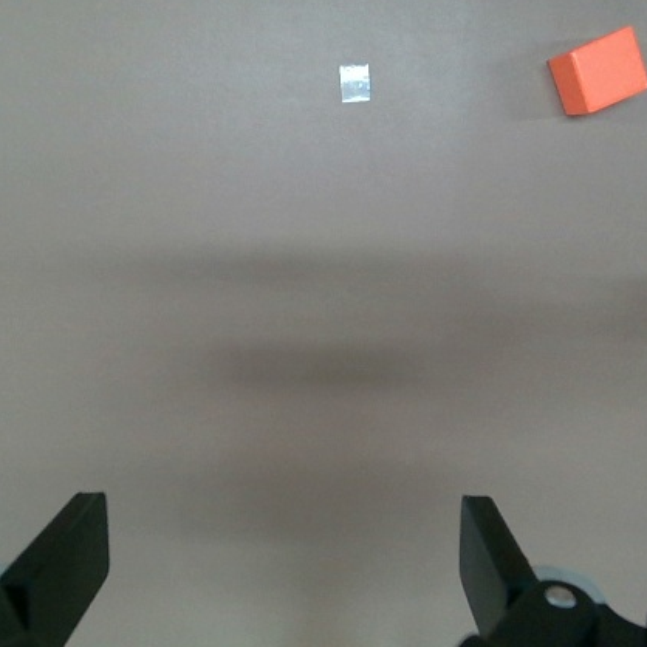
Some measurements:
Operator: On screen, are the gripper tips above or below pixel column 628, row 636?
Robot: above
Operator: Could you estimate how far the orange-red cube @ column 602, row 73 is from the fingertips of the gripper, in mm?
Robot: 429mm
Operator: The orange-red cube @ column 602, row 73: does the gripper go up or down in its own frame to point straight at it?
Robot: up
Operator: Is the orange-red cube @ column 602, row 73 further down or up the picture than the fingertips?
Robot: up
